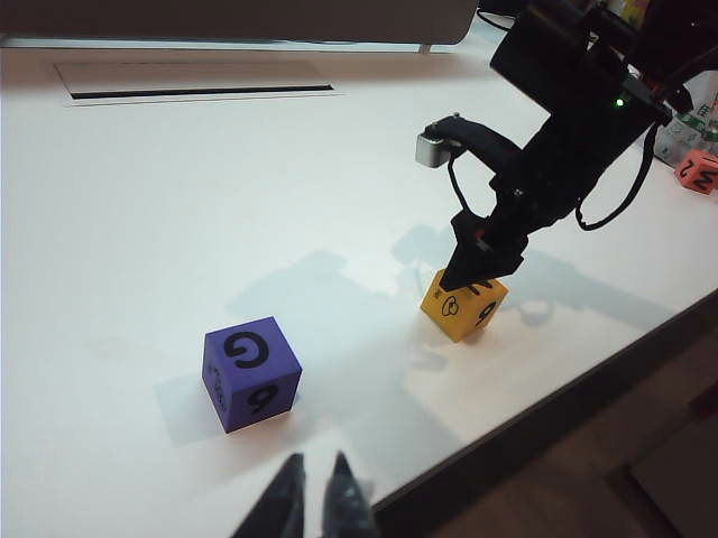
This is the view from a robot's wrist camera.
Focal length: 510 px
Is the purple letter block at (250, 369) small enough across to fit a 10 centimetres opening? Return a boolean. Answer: true
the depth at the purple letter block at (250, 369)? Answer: around 33.4 centimetres
